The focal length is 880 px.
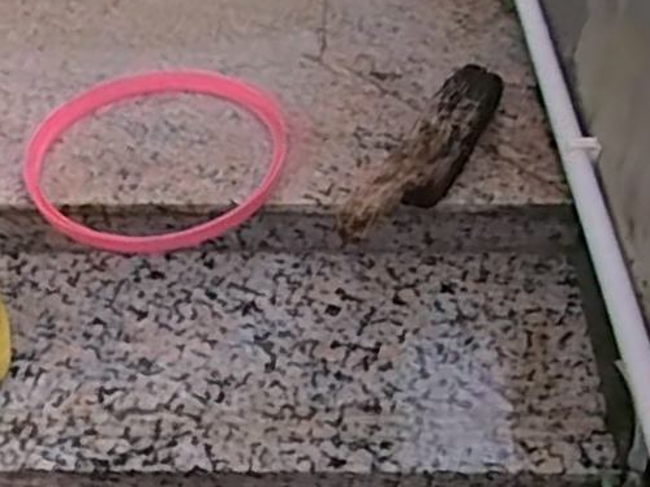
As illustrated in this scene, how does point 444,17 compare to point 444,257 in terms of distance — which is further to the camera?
point 444,17

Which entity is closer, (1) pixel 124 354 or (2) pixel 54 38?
(1) pixel 124 354

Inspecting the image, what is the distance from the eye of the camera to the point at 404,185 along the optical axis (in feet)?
2.51

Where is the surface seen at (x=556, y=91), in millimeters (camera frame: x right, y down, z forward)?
(237, -155, 900)

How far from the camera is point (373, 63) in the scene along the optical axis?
95.7 cm

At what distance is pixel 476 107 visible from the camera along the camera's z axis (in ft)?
2.76

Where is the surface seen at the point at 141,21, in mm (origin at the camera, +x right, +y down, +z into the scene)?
(-215, -260, 1036)

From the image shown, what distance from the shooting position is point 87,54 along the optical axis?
1.00 m

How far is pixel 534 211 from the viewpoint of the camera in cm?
82.4

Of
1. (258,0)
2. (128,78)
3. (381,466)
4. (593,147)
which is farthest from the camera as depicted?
(258,0)

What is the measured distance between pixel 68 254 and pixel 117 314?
0.09 metres

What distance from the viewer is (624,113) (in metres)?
0.76

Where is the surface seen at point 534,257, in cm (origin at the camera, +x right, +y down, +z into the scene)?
(20.4, 1.3, 85.7)

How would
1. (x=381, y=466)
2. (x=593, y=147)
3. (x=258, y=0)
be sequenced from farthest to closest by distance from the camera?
1. (x=258, y=0)
2. (x=593, y=147)
3. (x=381, y=466)

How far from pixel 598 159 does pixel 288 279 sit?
31.1 cm

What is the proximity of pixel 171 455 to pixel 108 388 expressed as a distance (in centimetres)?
9.2

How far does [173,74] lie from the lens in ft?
3.13

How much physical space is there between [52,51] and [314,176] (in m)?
0.38

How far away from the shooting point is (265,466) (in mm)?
735

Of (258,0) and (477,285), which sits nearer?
(477,285)

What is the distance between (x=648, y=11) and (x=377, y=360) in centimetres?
36.9

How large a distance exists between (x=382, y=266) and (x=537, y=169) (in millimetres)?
174

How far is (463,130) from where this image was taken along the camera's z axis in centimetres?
82.6
